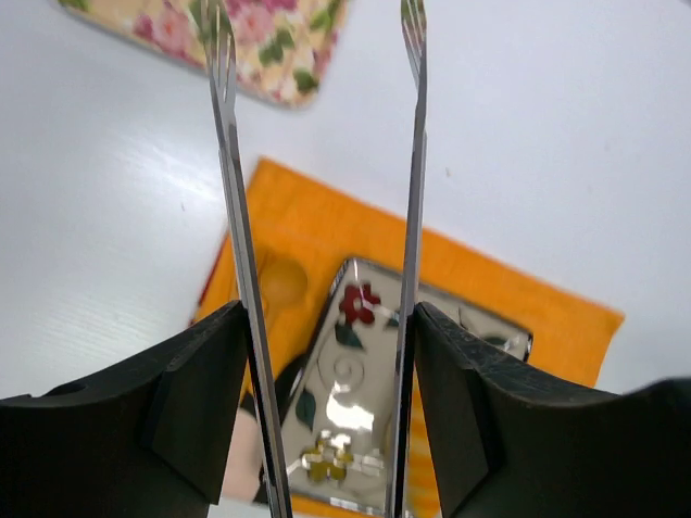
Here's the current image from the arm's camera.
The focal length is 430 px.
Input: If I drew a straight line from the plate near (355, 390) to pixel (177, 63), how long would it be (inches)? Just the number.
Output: 12.4
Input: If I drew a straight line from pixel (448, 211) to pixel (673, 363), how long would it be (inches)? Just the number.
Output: 13.4
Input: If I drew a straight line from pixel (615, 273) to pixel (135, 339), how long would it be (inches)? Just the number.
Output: 19.1
